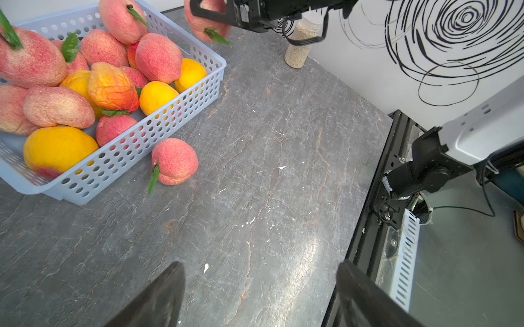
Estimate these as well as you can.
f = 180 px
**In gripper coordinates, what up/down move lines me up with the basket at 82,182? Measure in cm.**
3.8 cm down

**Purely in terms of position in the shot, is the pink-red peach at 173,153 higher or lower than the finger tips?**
Higher

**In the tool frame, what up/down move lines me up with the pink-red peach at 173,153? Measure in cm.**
2.4 cm down

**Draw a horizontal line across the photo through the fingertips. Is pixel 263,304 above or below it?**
Below

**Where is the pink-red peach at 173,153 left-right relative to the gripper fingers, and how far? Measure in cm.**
13.2 cm left

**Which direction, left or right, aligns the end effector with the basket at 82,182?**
Left

